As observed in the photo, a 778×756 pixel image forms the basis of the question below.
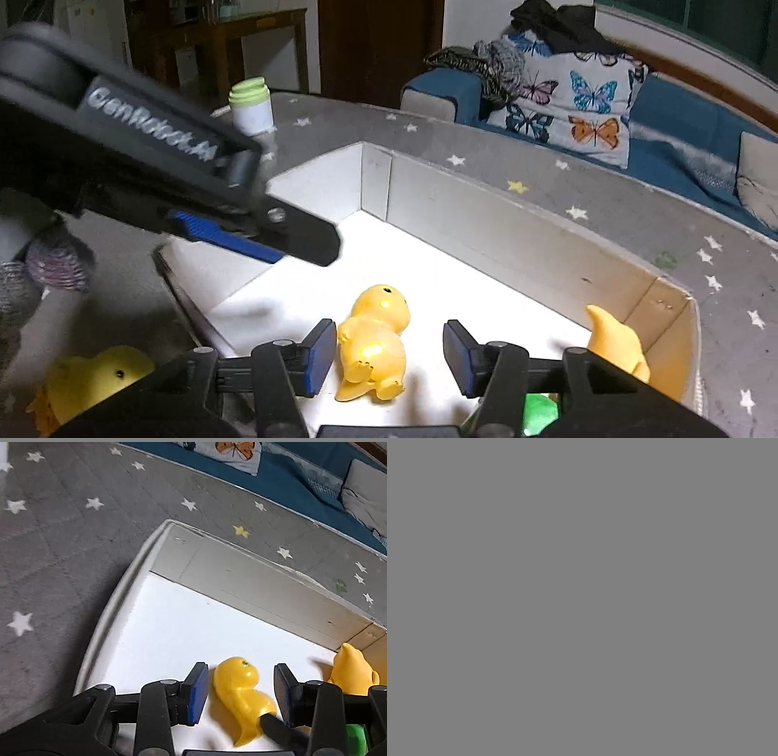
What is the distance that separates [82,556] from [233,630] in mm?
171

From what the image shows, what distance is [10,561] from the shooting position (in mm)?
251

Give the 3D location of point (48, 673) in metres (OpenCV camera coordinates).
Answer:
(-0.114, 0.057, 0.208)

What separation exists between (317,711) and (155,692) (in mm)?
52

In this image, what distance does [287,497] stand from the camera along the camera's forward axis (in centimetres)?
139.4

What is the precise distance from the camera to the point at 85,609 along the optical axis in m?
0.255

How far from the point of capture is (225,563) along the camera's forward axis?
0.908 ft

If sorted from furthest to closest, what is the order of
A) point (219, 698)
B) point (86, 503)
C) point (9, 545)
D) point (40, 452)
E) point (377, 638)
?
1. point (40, 452)
2. point (86, 503)
3. point (377, 638)
4. point (9, 545)
5. point (219, 698)

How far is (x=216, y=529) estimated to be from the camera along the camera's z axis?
15.80 inches

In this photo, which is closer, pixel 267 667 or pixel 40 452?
pixel 267 667

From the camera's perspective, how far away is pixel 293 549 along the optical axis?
450 mm

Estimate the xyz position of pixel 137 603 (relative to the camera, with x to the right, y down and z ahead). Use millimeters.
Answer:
(-52, 4, 274)

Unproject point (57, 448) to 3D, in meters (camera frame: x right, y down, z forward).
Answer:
(-0.221, -0.230, 0.392)

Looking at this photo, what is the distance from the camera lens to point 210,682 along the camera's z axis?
9.86 inches

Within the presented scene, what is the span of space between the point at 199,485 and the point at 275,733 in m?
0.389

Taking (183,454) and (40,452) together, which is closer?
(40,452)

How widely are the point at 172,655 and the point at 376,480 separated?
2013mm

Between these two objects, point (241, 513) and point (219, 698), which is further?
point (241, 513)

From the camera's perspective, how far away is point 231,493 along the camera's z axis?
486 mm

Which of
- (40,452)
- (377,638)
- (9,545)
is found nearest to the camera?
(9,545)

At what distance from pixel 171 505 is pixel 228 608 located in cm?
17.6

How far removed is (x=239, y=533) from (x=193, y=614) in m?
0.180

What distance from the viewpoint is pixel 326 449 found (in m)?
1.602
